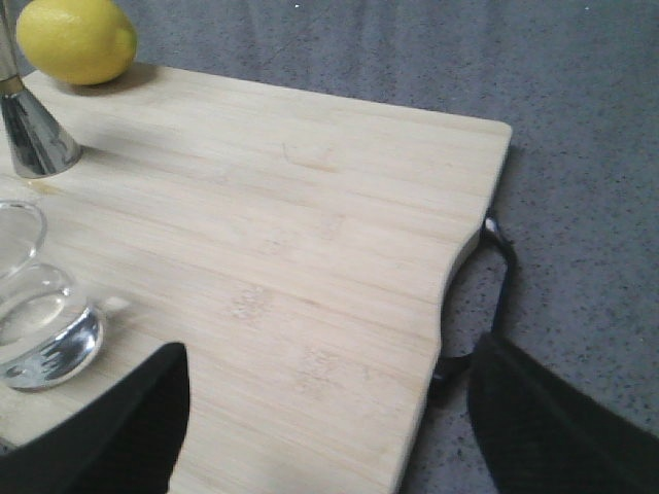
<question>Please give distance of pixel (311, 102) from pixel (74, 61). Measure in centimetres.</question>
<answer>16.9</answer>
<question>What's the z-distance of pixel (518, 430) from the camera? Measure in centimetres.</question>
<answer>9.2</answer>
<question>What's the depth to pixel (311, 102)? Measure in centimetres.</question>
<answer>35.3</answer>
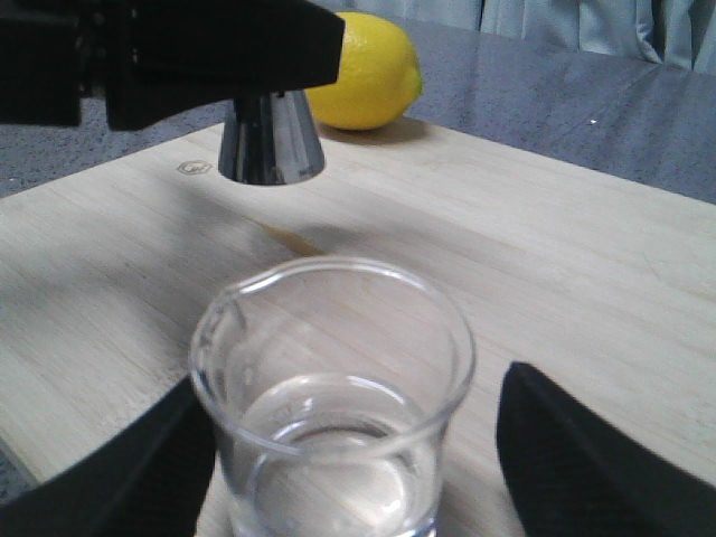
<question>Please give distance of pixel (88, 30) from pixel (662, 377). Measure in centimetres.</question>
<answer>18.7</answer>
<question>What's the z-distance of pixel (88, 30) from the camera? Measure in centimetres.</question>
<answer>13.9</answer>
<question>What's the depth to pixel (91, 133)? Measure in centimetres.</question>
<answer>35.3</answer>
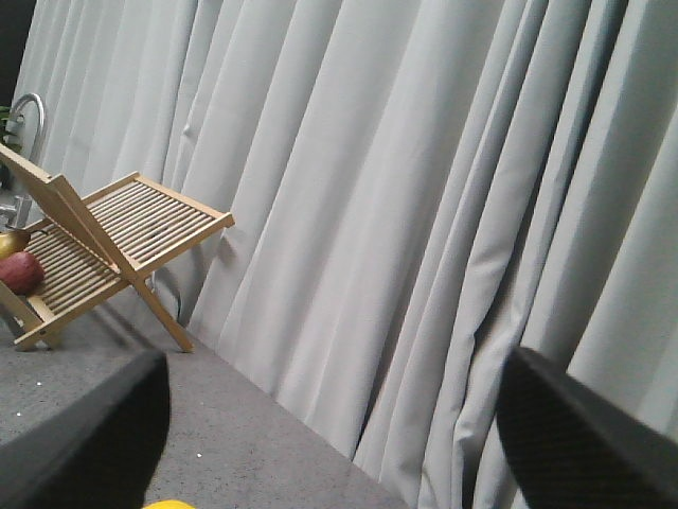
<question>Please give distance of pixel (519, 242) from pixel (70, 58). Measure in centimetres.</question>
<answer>184.1</answer>
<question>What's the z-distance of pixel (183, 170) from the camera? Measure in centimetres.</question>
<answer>124.0</answer>
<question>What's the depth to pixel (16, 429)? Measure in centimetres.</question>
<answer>60.3</answer>
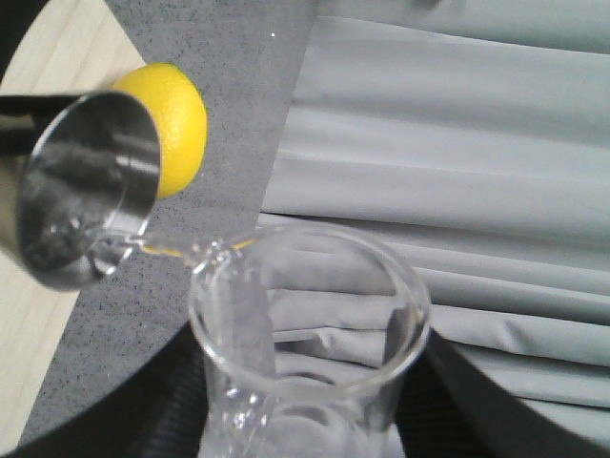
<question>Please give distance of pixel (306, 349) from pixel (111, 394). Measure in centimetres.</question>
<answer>6.2</answer>
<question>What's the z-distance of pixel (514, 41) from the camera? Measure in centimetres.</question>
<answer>73.4</answer>
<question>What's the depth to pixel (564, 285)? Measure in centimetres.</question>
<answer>56.1</answer>
